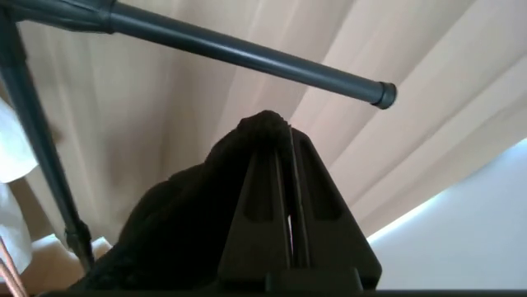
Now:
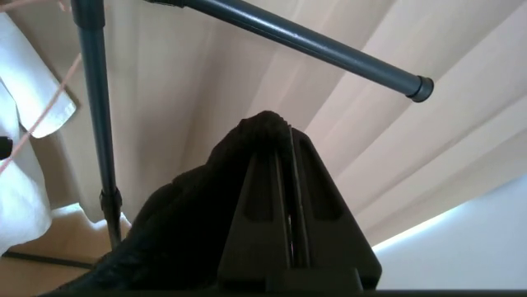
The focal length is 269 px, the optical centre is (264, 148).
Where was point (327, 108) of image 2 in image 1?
[300, 112]
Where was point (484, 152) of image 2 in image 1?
[459, 139]
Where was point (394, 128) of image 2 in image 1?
[369, 125]
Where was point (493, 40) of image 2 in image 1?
[455, 31]
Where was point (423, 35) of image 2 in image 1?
[388, 31]
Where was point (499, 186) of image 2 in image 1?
[476, 170]
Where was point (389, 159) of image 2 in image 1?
[369, 155]
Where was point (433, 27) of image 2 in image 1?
[396, 23]
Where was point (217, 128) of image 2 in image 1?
[191, 142]
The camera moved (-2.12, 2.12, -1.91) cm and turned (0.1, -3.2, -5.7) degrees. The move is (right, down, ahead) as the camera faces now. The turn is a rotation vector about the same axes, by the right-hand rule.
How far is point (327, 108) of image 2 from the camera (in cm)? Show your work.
Same point in image 1: (300, 112)
Lens distortion: small
With the camera's turn undone = (300, 112) rotated by (-0.1, 3.2, 5.7) degrees = (319, 117)
Parallax in y = 117 - 108 = 9 px, too small to triangulate
Depth by eye ≈ 60.2 cm
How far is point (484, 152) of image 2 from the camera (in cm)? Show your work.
Same point in image 1: (459, 139)
Lens distortion: small
With the camera's turn undone = (459, 139) rotated by (-0.1, 3.2, 5.7) degrees = (483, 160)
Parallax in y = 160 - 152 = 8 px, too small to triangulate
Depth by eye ≈ 68.8 cm
